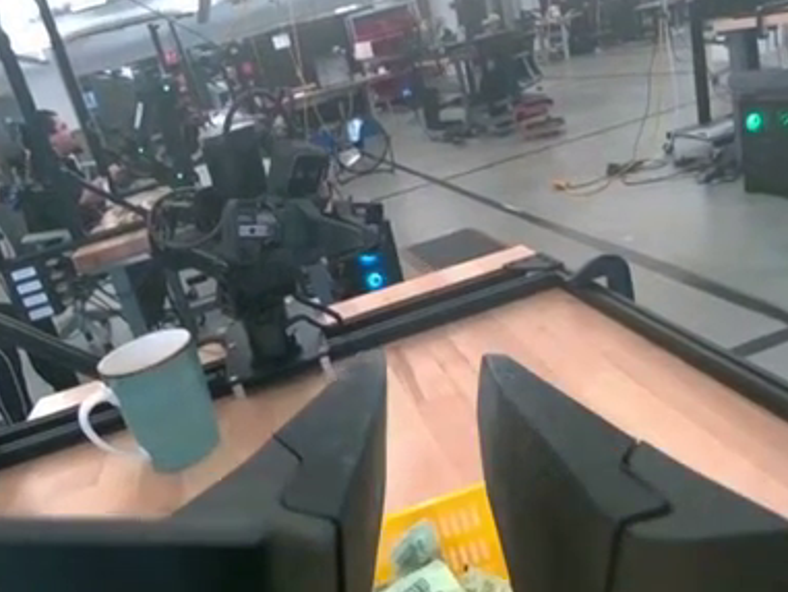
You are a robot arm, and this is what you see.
fingers -> the yellow tray at 460,516: lateral, vertical, depth?
a: right by 0.05 metres, up by 0.24 metres and forward by 0.26 metres
b: right by 0.05 metres, down by 0.24 metres and forward by 0.26 metres
c: left by 0.05 metres, up by 0.24 metres and forward by 0.26 metres
d: left by 0.05 metres, down by 0.24 metres and forward by 0.26 metres
b: right by 0.05 metres, down by 0.24 metres and forward by 0.26 metres
